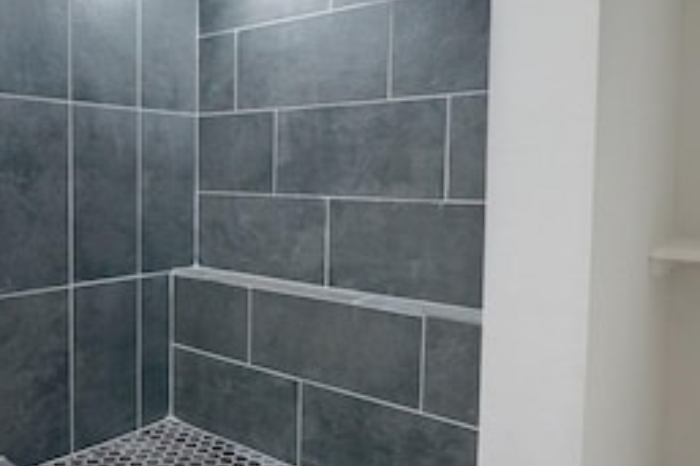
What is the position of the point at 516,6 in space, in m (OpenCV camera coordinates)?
(0.23, -0.35, 0.99)

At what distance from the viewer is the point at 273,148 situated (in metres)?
2.53

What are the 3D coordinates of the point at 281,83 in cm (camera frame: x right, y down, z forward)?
(-32, -63, 250)

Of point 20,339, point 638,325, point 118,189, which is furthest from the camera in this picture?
point 118,189

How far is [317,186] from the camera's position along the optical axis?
2.45 meters

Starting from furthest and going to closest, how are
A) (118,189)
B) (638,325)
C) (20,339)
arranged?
(118,189), (20,339), (638,325)

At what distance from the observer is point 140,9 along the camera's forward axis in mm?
2369

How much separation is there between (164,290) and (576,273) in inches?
77.8

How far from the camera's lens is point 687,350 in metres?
1.79

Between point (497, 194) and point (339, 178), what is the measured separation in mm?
1431

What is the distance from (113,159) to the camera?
2284 millimetres

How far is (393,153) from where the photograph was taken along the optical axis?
2305mm

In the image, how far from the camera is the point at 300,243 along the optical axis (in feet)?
8.20

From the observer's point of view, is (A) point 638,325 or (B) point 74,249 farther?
(B) point 74,249

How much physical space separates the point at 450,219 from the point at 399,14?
2.48 ft

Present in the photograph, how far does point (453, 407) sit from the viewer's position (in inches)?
80.2

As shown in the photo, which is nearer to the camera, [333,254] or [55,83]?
[55,83]

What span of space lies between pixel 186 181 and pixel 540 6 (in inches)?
78.6

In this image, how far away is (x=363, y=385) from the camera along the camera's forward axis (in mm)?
2183

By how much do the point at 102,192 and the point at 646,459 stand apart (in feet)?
6.16

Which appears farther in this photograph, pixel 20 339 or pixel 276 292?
pixel 276 292

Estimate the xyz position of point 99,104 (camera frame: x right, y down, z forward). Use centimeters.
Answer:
(-101, -52, 220)

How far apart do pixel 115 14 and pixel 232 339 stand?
1.42 meters
